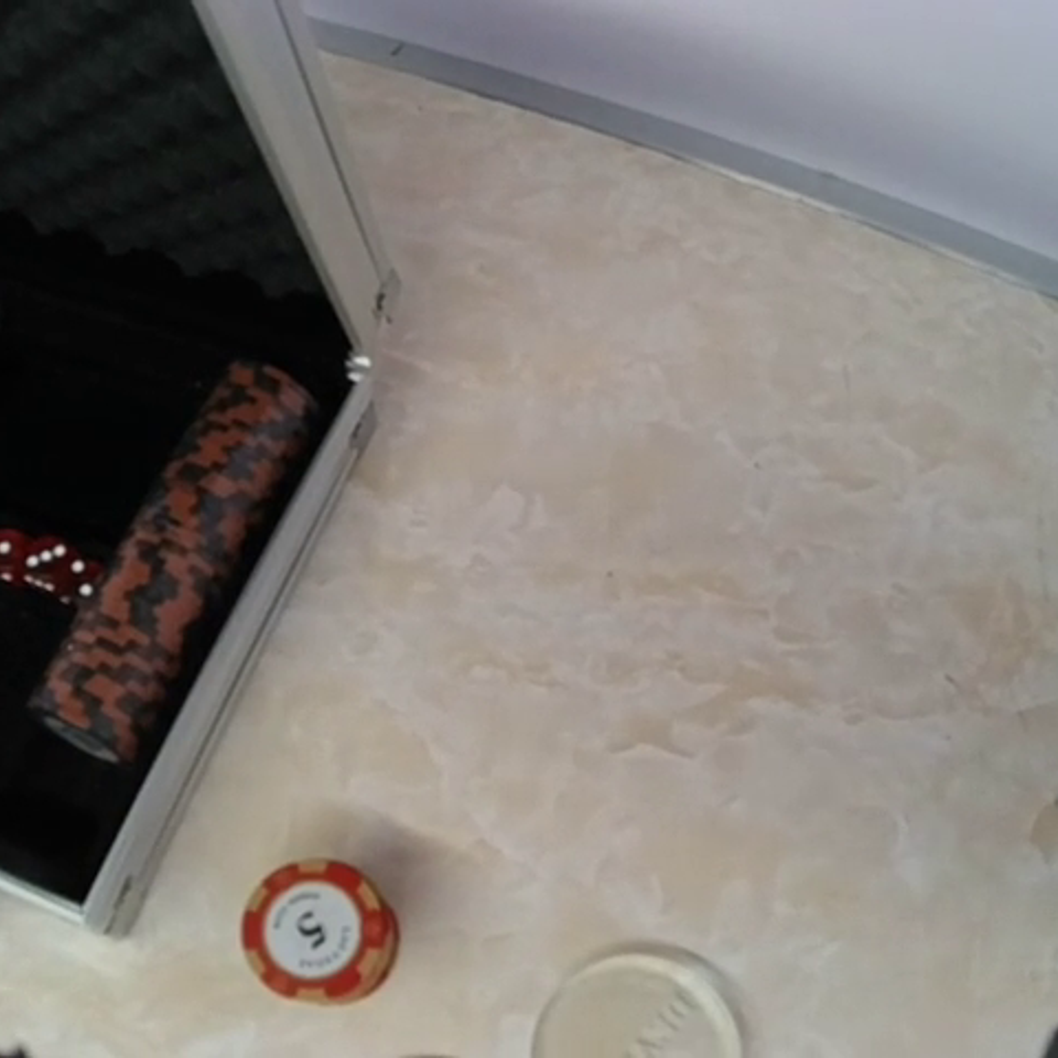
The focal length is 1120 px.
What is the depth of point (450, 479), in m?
0.408
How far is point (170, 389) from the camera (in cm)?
39.5
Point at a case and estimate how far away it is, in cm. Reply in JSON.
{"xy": [131, 170], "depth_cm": 33.7}
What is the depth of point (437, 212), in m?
0.476
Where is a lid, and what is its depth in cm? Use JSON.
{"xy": [635, 1001], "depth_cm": 31.9}
